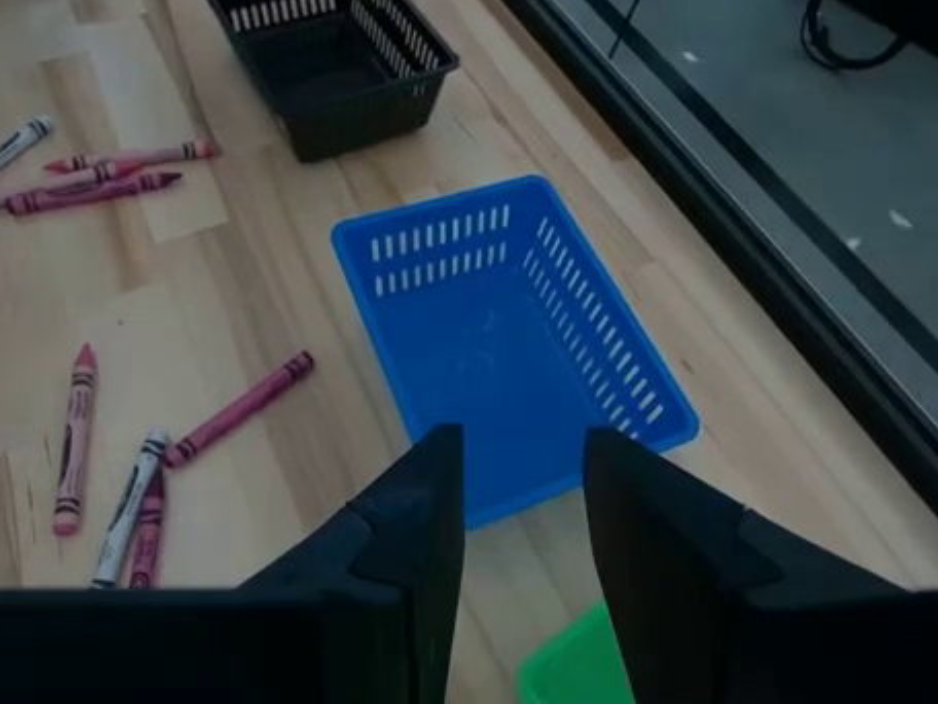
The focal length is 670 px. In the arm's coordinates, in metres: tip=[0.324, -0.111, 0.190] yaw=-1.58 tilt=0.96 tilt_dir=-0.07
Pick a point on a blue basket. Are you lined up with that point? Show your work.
Blue basket: pixel (513, 346)
Where the gripper would land if it went straight down: (450, 657)
Error right in the picture ≈ 0.031 m
Error up in the picture ≈ 0.147 m
Picture right, in the arm's axes = (cos(yaw), sin(yaw)) = (cos(-1.58), sin(-1.58)) = (-0.009, -1.000)
Picture up, in the arm's axes = (-sin(yaw), cos(yaw)) = (1.000, -0.009)
Move = error right * picture right + error up * picture up = 0.031 * (-0.009, -1.000) + 0.147 * (1.000, -0.009) = (0.147, -0.032) m
Target = tip + move = (0.324, -0.111) + (0.147, -0.032) = (0.471, -0.143) m
Length of the move = sqrt(0.147^2 + (-0.032)^2) = 0.150 m
Lined up (within 0.02 m)? 0.150 >= 0.02, so no
